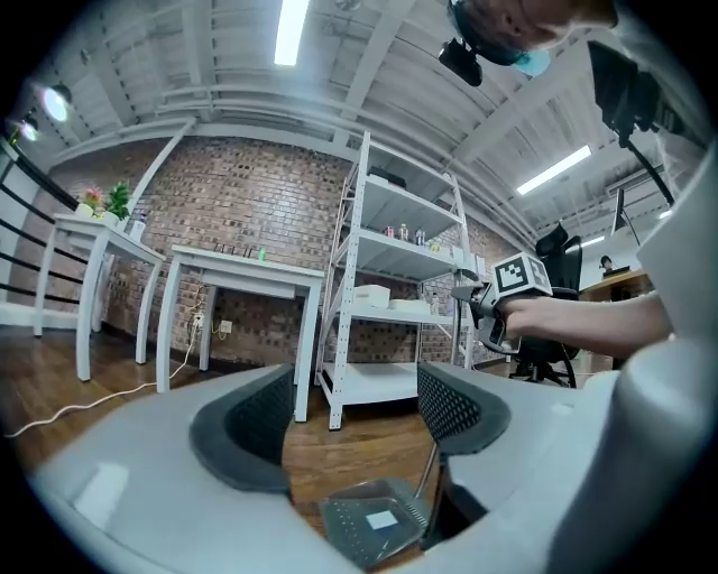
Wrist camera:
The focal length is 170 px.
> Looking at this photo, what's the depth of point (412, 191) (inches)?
61.6
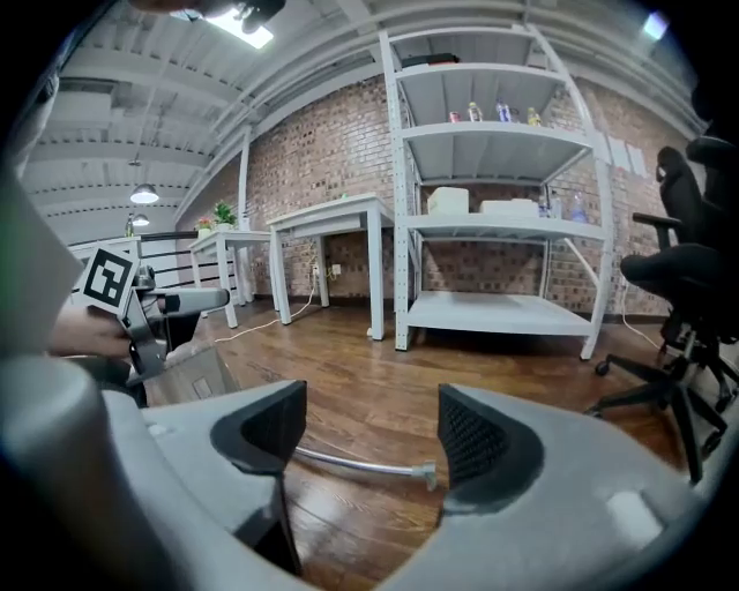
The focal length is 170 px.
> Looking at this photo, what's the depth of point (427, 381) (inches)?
23.1
